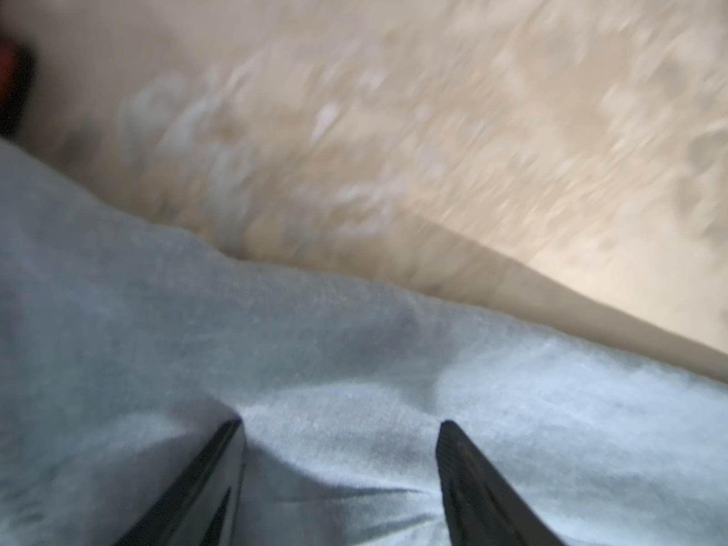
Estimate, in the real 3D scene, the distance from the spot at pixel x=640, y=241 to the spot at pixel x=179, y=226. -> 0.135 meters
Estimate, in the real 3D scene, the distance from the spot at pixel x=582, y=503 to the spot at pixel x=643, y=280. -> 0.077 meters
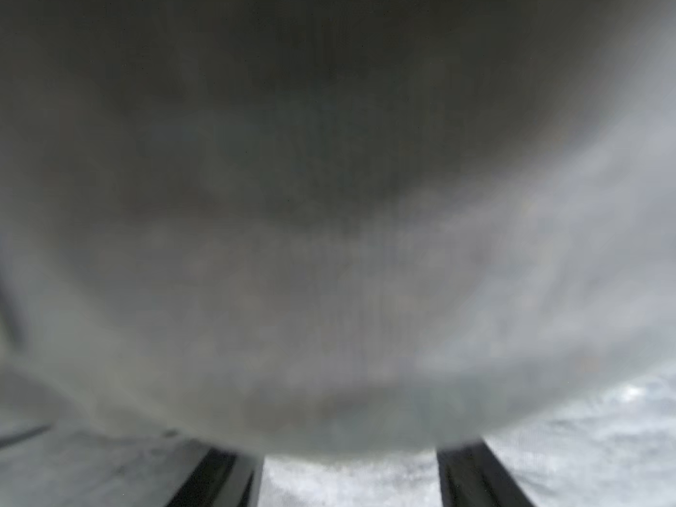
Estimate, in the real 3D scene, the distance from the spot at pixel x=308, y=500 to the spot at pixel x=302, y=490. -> 0.006 meters
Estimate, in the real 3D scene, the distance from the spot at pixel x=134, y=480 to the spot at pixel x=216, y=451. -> 0.042 meters
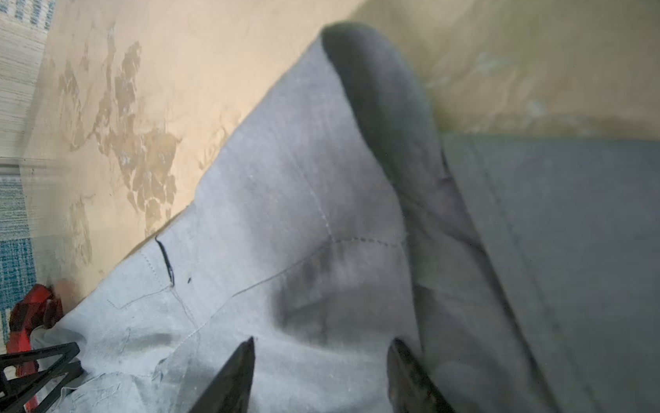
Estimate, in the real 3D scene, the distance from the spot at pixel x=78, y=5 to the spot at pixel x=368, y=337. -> 0.403 meters
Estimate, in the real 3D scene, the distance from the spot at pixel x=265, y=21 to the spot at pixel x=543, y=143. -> 0.120 meters
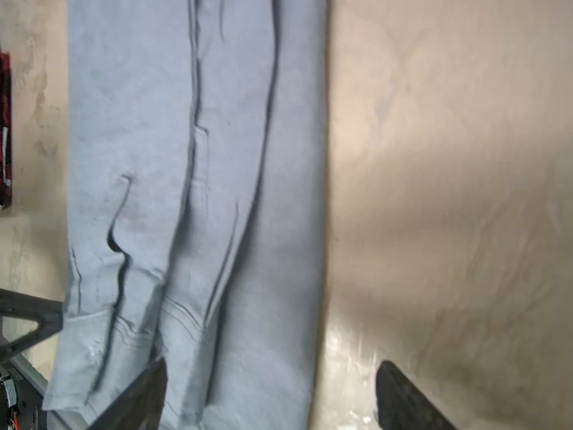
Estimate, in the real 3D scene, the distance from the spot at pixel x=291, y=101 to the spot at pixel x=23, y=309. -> 0.227 meters
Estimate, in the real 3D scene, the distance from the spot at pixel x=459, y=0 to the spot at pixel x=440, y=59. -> 0.019 meters
